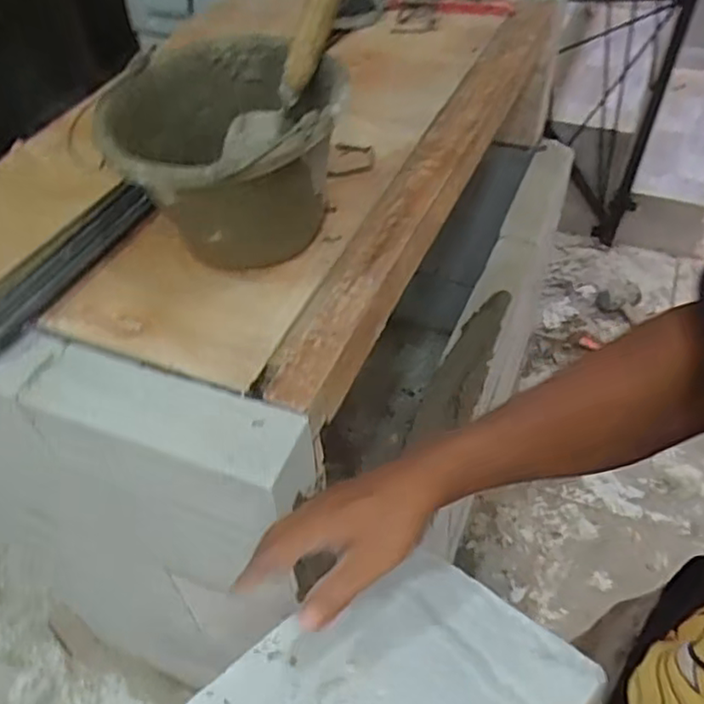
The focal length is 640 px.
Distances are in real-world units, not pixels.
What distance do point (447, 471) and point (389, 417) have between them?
1.252m

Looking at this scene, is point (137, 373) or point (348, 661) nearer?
point (348, 661)

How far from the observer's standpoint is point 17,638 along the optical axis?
129.1 cm

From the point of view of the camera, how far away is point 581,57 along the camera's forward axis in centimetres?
184.6

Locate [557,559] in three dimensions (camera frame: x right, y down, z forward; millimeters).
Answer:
(450, 455, 1408)

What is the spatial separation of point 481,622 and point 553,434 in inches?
6.39

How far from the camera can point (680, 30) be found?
63.77 inches

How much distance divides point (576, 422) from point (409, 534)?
13.3cm

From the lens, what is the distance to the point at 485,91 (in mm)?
928

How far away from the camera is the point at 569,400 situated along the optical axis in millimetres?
427

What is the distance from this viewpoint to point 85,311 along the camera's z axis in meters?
0.641

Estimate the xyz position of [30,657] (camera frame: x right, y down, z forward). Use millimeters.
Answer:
(-638, 606, 1275)

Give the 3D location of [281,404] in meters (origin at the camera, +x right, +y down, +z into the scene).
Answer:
(-0.061, 0.045, 0.557)

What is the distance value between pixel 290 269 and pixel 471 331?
0.446 m

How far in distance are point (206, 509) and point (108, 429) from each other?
119 millimetres

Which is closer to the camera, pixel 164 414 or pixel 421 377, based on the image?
pixel 164 414

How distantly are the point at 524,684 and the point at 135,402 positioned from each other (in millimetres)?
382

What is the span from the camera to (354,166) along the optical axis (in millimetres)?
783

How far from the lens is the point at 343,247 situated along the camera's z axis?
0.696 m

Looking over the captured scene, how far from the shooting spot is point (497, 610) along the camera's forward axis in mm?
490

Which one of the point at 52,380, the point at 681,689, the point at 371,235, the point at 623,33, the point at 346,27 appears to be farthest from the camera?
the point at 623,33

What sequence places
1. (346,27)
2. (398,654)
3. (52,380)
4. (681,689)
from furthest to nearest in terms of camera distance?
(346,27)
(52,380)
(398,654)
(681,689)

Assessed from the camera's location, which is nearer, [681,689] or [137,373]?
[681,689]
